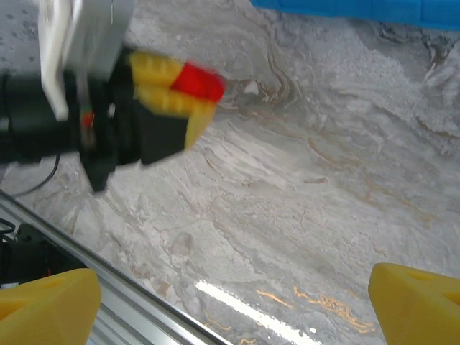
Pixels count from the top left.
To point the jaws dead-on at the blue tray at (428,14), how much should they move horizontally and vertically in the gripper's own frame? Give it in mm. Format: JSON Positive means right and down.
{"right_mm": 178, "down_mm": -95}
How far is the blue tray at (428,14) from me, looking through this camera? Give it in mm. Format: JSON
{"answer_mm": 251}
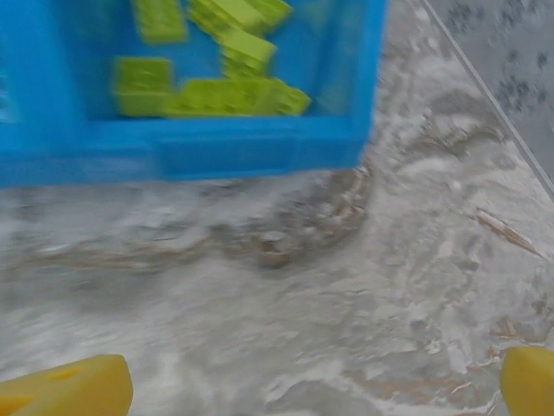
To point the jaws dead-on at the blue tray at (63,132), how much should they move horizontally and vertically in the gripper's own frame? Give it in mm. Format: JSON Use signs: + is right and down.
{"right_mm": -113, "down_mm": -38}
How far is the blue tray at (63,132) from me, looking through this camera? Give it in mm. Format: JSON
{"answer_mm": 169}
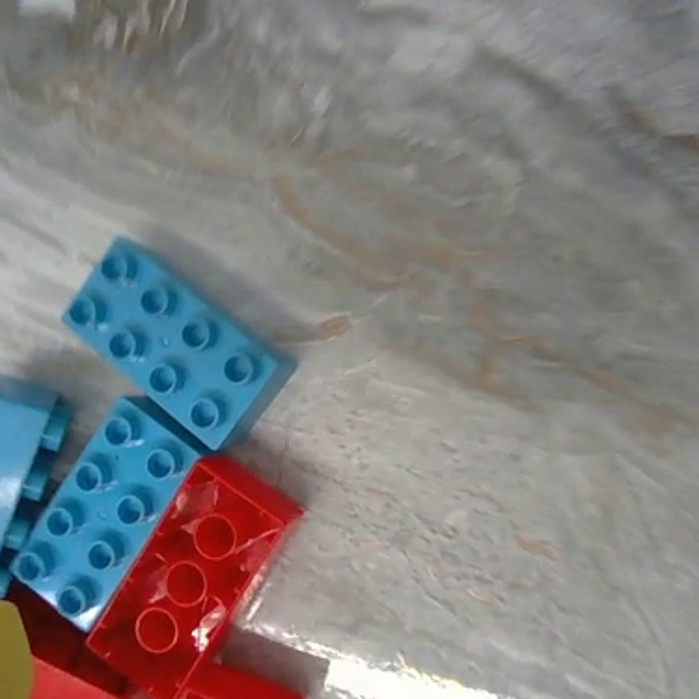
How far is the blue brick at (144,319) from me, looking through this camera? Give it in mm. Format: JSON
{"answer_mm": 213}
